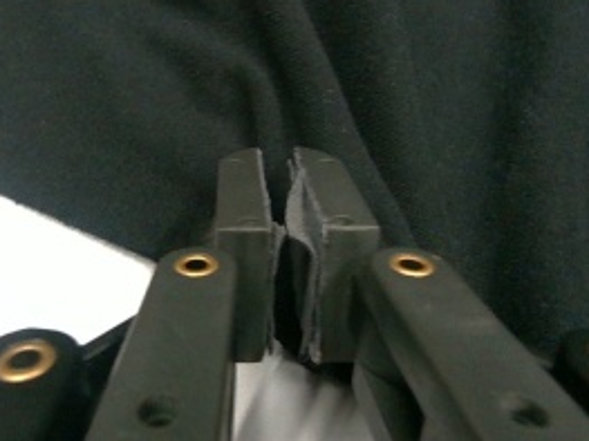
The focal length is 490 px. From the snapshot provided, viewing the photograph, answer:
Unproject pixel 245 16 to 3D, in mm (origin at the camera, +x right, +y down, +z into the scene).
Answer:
(-14, -57, 134)

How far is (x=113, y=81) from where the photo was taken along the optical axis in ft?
0.389

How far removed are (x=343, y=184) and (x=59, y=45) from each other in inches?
3.32

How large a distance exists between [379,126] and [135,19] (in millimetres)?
73

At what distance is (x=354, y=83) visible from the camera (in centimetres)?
14.0

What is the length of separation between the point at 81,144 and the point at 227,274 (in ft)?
0.199

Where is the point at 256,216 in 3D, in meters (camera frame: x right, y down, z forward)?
(-0.007, -0.001, 0.084)

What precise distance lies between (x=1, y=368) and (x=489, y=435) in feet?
0.178

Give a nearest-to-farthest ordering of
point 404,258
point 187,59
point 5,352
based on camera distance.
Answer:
point 5,352
point 404,258
point 187,59

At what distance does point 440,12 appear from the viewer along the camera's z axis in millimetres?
162

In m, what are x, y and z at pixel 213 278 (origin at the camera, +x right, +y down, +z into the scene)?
(-0.012, 0.009, 0.072)

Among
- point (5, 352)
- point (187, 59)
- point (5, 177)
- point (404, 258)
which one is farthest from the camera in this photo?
point (187, 59)

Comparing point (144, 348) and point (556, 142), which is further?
point (556, 142)

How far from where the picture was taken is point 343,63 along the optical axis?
0.467 feet

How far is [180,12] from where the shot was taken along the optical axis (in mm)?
133

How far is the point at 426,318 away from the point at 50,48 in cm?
11.2

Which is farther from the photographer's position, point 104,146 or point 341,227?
point 104,146

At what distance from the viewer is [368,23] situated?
5.60 inches

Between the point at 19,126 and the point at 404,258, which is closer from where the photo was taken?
the point at 404,258

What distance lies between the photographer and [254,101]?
12.5cm

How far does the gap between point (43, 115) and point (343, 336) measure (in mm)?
87

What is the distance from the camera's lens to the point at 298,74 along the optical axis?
13.0 centimetres

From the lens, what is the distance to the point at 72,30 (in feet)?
0.397
